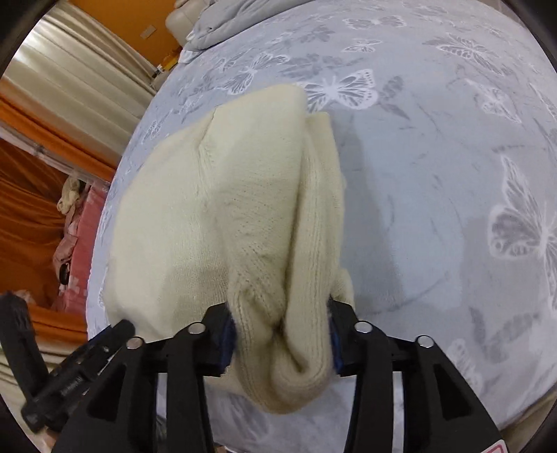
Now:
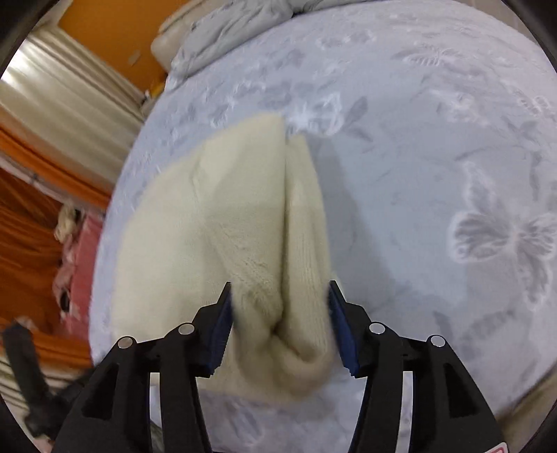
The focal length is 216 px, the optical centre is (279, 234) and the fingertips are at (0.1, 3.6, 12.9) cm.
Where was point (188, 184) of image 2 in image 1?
[194, 153]
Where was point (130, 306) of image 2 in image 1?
[128, 282]
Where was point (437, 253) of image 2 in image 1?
[473, 247]
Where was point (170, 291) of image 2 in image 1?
[169, 270]
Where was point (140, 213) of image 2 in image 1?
[142, 182]
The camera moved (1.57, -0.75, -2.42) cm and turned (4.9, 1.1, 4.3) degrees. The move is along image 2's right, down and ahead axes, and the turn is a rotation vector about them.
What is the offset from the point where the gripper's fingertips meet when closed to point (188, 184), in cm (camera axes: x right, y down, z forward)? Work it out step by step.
Same point in image 1: (194, 153)
Lens distortion: too large to triangulate
Estimated depth: about 18.1 cm
Right of the camera: about -8.3 cm
Down from the camera: about -4.5 cm
Offset = (right, down, depth) - fingertips = (-8.3, -4.5, 18.1) - (0.1, 3.6, 12.9) = (-8.4, -8.1, 5.2) cm
Is that point where the fingertips would close? no
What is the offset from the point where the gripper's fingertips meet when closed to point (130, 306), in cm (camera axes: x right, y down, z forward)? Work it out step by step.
Same point in image 1: (128, 282)
Lens distortion: too large to triangulate
Estimated depth: about 15.5 cm
Right of the camera: about -13.7 cm
Down from the camera: about 6.6 cm
Offset = (right, down, depth) - fingertips = (-13.7, 6.6, 15.5) - (0.1, 3.6, 12.9) = (-13.8, 3.0, 2.6) cm
Is that point where the fingertips would close? no
